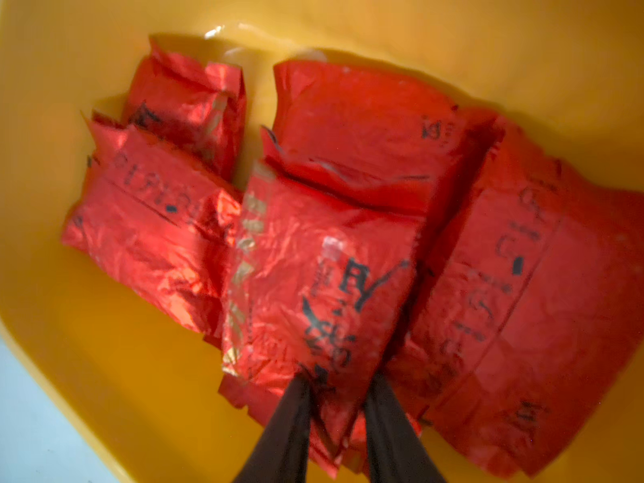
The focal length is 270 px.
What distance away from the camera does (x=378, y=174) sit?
0.298 ft

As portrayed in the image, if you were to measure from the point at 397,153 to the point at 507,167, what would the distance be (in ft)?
0.110

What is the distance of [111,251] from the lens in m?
0.113

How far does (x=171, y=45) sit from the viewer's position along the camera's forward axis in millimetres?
126

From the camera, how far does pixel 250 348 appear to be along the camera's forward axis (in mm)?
87

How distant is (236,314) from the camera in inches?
3.52

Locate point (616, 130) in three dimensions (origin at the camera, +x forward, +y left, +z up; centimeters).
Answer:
(8.1, -9.4, 3.3)

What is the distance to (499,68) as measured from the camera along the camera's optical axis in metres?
0.086

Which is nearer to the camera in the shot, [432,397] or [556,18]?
[556,18]

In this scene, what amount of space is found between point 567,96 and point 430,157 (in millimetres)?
47

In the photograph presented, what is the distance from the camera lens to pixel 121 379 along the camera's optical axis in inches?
4.40

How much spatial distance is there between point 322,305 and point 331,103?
69 millimetres

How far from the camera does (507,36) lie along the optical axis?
7.6 centimetres

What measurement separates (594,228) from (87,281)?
196 millimetres

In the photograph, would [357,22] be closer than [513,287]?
No

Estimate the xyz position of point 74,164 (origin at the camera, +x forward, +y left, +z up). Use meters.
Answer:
(0.122, 0.107, 0.031)

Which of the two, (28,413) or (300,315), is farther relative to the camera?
(28,413)
